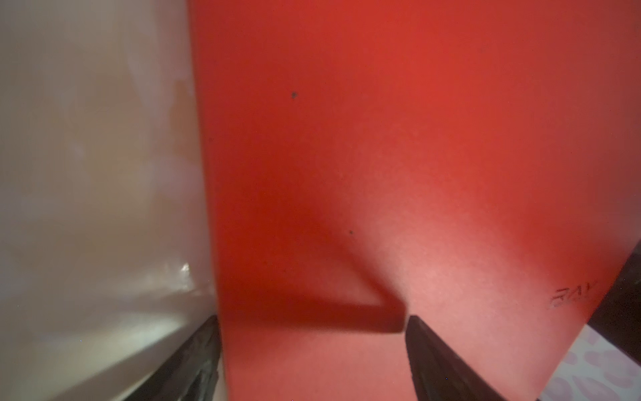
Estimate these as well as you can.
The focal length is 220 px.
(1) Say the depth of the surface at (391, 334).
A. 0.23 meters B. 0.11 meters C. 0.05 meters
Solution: B.
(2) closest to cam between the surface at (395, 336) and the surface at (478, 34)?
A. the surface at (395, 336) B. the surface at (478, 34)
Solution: B.
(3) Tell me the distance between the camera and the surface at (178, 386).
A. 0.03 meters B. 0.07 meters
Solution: B.
